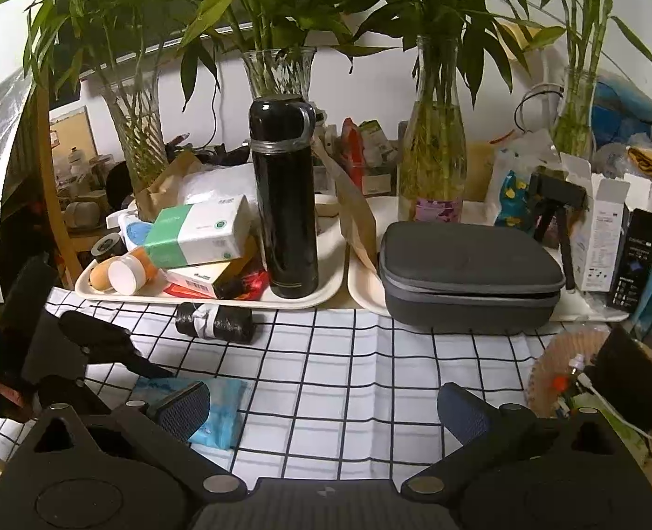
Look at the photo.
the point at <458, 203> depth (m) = 0.502
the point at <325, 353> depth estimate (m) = 0.364
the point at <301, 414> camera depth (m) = 0.305
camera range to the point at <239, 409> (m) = 0.313
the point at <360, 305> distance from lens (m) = 0.408
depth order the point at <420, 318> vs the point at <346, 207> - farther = point at <346, 207>
